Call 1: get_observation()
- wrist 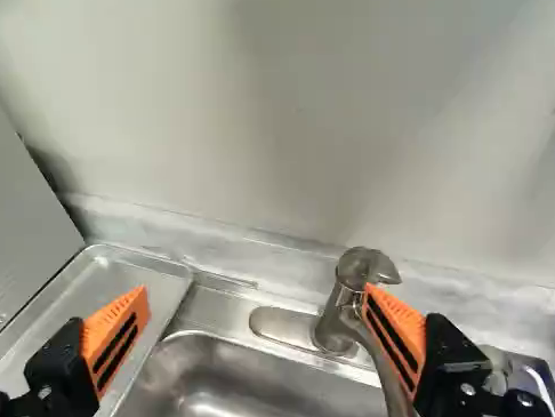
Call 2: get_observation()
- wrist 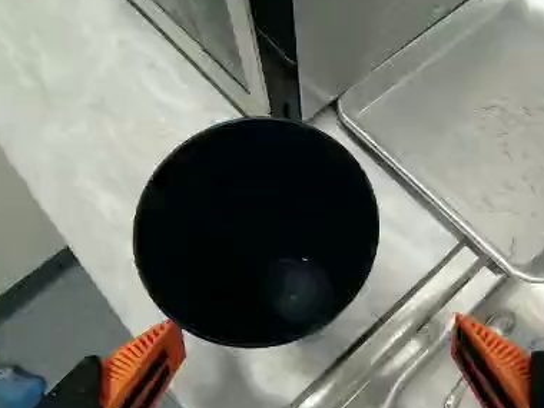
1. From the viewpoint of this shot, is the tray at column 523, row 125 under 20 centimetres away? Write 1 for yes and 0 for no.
0
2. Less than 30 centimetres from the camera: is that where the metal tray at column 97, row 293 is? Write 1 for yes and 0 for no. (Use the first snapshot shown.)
0
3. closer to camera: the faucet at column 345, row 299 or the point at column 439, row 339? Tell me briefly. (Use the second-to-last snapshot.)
The point at column 439, row 339 is closest.
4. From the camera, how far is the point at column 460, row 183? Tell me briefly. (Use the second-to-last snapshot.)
Looks like 33.5 centimetres.
